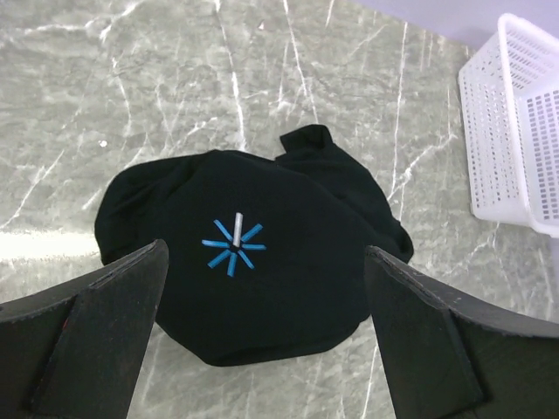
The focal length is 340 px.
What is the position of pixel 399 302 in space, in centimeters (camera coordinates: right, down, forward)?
(3.8, 2.8, 10.6)

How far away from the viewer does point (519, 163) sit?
0.466 meters

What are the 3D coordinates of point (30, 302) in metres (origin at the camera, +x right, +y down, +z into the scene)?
(-0.060, 0.022, 0.082)

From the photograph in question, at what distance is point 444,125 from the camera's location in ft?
1.880

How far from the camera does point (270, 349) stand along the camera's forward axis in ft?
1.044

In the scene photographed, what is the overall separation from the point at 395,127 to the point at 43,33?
1.472ft

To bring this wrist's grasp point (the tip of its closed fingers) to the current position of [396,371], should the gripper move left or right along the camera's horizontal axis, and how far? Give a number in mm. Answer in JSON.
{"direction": "right", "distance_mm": 44}

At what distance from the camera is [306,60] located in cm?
46.2

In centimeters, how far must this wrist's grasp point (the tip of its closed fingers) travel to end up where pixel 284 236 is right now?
15.1

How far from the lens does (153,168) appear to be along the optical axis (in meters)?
0.339

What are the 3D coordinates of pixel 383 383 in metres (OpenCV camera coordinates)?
(0.133, 0.217, 0.428)

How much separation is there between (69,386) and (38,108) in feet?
1.035

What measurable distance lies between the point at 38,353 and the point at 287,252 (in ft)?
0.784

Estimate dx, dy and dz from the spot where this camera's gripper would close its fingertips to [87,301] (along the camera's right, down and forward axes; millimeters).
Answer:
(-44, 6, -61)

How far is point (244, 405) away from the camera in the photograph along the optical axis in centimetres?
34.6

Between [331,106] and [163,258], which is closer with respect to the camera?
[163,258]

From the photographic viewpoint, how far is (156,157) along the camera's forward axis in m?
0.350

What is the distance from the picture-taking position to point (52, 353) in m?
0.075

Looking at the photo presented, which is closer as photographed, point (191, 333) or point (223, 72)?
point (191, 333)

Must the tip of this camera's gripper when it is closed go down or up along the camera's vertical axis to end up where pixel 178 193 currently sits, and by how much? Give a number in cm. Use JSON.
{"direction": "up", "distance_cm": 3.4}

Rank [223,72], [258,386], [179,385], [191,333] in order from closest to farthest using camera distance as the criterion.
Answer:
[191,333], [179,385], [258,386], [223,72]

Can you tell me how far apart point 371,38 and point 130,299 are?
0.549 meters

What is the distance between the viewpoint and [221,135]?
0.387 metres

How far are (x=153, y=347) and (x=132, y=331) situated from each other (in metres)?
0.232

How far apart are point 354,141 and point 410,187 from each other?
0.117 meters

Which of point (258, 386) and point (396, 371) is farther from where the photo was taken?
point (258, 386)

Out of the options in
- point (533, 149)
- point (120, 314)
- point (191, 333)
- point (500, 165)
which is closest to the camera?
point (120, 314)
